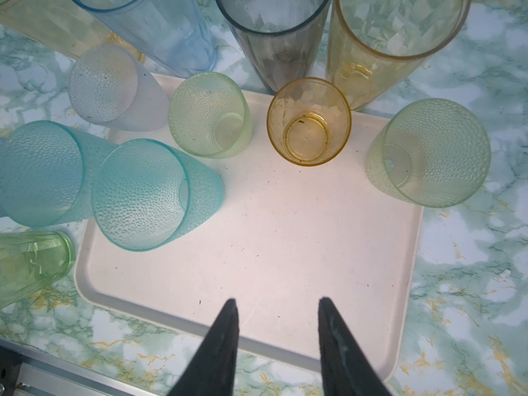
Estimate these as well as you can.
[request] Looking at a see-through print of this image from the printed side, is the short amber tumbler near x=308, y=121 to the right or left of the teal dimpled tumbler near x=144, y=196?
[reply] Right
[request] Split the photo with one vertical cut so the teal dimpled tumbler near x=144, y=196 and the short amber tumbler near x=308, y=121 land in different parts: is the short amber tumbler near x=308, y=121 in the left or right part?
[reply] Right
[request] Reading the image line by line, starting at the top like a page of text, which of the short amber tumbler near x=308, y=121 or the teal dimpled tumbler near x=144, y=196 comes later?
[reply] The teal dimpled tumbler
